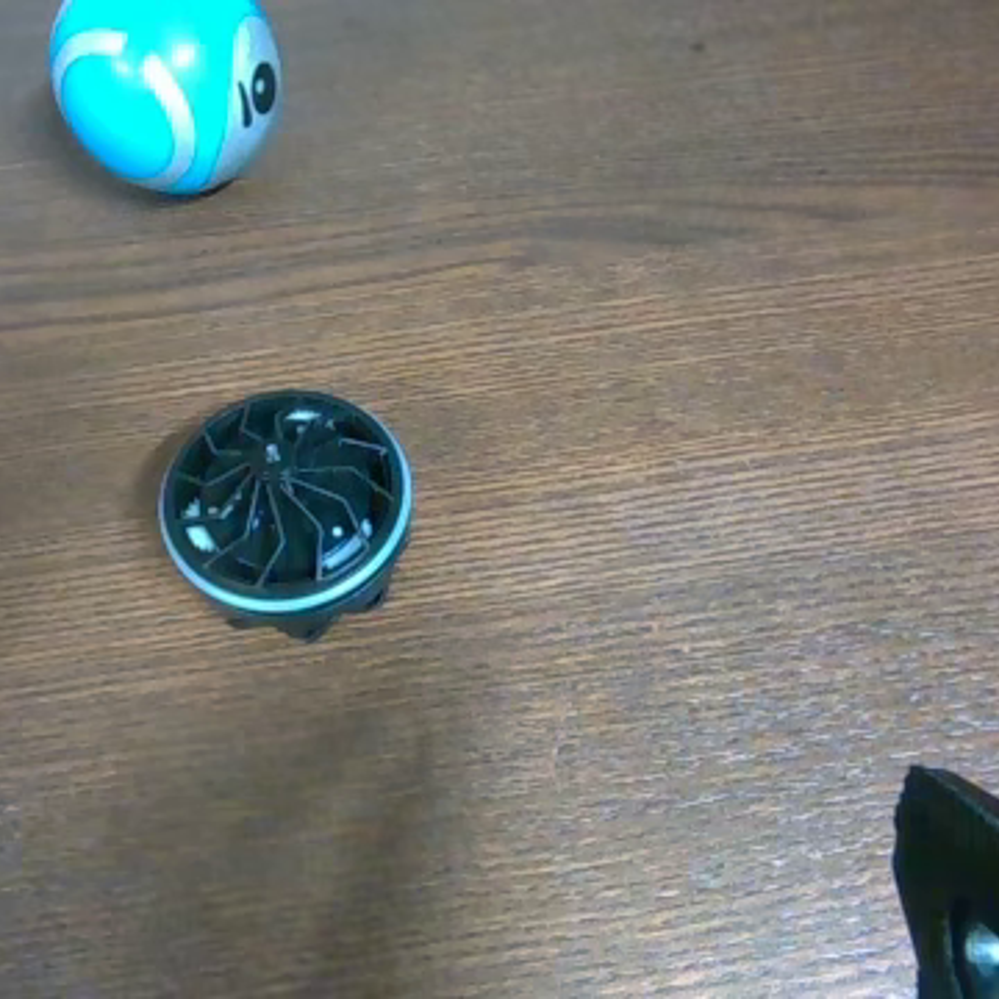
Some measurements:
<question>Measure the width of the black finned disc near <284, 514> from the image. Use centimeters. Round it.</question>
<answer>Best guess: 5 cm.</answer>
